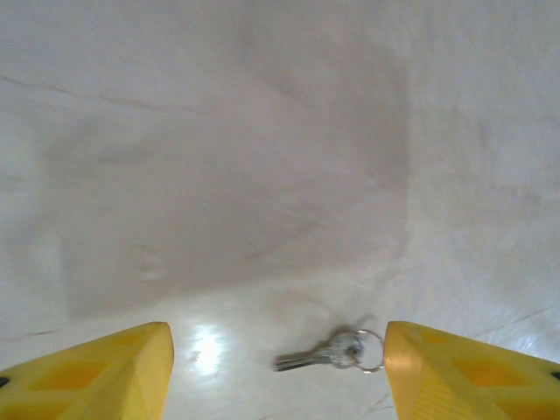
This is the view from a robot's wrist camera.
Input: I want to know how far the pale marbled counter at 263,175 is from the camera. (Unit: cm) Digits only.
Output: 11.5
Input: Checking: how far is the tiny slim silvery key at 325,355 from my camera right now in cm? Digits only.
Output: 13.0
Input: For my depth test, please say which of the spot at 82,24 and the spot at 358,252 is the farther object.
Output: spot at 358,252
